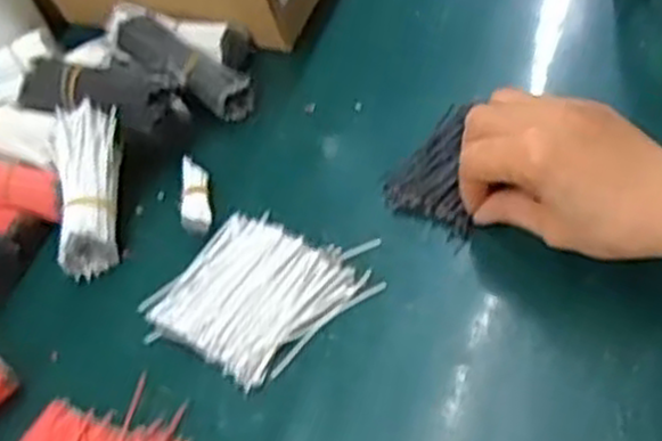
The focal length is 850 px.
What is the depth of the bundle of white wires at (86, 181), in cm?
50.0
